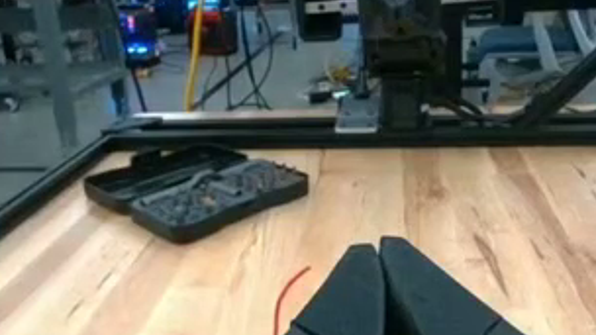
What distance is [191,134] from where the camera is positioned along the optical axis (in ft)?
2.614

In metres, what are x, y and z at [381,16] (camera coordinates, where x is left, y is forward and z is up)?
(-0.074, 0.560, 0.134)

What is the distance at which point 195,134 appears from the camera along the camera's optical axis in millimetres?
797

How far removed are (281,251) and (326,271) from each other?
5.3cm

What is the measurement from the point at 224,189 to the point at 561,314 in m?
0.325

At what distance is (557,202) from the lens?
22.90 inches

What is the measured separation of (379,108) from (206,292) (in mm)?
391

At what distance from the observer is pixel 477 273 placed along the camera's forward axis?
0.475 m

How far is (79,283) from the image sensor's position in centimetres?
50.5

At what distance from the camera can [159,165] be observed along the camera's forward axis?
713 millimetres

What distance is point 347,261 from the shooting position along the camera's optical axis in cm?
9.3

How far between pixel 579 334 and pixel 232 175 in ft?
1.192

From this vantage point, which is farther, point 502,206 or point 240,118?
point 240,118

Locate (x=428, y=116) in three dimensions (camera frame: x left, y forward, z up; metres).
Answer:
(-0.163, 0.786, 0.064)

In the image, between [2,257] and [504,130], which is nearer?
[2,257]

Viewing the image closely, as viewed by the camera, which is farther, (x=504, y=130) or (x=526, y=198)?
(x=504, y=130)

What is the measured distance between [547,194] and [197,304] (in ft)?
1.150

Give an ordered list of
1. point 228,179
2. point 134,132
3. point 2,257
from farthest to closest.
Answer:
point 134,132 → point 228,179 → point 2,257

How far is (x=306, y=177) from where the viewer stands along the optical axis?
0.637 m

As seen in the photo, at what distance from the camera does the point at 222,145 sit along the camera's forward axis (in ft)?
2.602

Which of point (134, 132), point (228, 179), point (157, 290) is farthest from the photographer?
point (134, 132)

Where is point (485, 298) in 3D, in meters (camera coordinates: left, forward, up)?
(-0.132, 0.442, -0.092)

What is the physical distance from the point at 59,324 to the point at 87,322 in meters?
0.019
